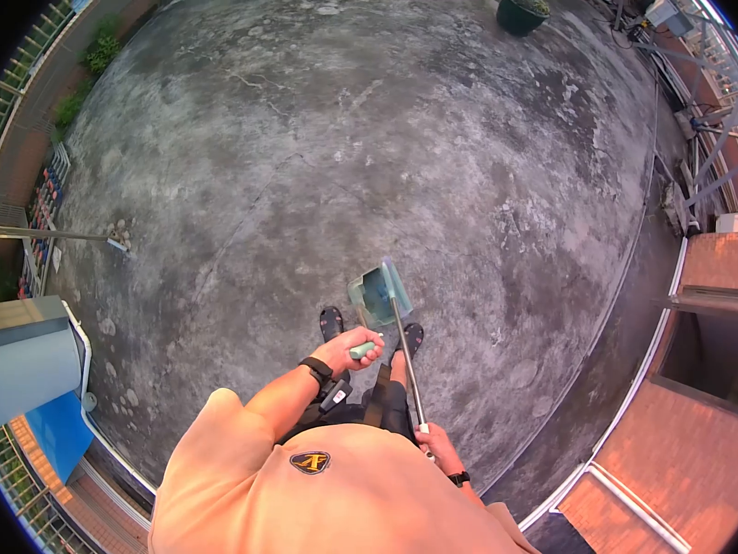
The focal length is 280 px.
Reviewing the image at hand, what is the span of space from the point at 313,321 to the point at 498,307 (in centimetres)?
86.4

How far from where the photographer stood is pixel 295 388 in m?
0.40

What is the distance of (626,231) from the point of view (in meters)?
1.19

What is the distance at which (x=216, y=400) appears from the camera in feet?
0.99

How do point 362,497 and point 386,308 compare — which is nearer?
point 362,497

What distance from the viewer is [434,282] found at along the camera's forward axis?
124.4cm

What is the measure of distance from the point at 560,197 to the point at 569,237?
222 millimetres

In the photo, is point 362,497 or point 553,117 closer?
point 362,497

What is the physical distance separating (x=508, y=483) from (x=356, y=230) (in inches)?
72.24

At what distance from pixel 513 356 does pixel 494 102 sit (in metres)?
1.33

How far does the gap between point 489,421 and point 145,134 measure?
8.442ft

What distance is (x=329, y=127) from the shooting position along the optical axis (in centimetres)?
118.7

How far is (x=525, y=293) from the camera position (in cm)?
124.9

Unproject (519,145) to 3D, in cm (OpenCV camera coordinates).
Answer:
(77.7, -69.1, 121.3)

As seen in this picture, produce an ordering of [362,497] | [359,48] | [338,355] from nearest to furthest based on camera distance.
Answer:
[362,497], [338,355], [359,48]

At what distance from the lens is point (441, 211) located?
1.24 m

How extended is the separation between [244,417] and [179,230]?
4.004 ft

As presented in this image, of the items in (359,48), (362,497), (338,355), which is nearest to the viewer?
(362,497)

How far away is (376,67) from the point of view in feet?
3.82

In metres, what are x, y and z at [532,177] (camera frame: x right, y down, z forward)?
(0.836, -0.519, 1.216)

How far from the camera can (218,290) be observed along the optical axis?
120.0 cm

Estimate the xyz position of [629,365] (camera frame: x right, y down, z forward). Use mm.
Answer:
(1810, 610, 1261)
